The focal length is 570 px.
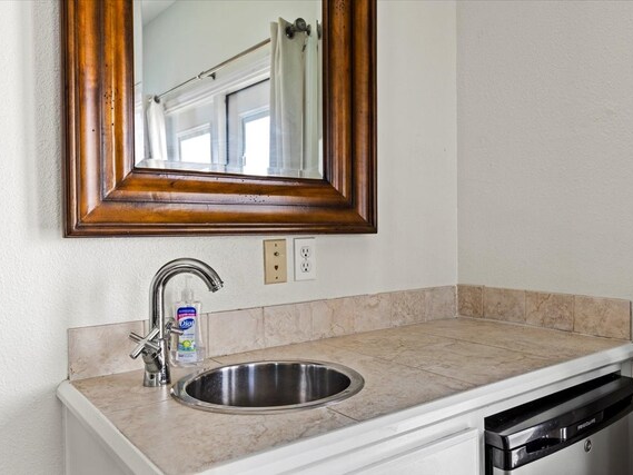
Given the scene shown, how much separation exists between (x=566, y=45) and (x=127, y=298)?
1.33 meters

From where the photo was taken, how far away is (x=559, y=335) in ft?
5.00

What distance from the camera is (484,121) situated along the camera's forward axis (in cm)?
179

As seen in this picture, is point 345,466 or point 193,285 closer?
point 345,466

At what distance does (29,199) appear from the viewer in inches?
44.8

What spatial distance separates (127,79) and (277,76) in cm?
40

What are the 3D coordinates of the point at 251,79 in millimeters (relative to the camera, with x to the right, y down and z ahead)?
(-161, -394, 1413)

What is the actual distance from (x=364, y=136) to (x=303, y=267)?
1.35 ft

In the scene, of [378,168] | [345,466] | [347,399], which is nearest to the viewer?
[345,466]

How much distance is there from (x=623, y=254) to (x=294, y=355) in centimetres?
88

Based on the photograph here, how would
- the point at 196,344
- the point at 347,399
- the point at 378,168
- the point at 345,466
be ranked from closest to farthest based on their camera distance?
the point at 345,466 < the point at 347,399 < the point at 196,344 < the point at 378,168

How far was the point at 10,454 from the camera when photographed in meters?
1.11

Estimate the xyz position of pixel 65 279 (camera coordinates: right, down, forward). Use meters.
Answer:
(-0.52, 0.09, 1.17)

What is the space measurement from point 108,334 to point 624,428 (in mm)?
1192

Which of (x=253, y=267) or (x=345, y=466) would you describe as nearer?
(x=345, y=466)

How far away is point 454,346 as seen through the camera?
4.63 feet

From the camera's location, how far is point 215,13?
53.7 inches

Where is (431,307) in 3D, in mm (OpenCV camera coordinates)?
(365, 223, 1793)

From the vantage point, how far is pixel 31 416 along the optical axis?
3.72 feet

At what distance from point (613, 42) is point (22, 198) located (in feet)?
4.76

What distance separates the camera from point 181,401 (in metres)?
1.03

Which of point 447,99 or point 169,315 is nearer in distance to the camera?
point 169,315

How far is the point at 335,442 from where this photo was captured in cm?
85
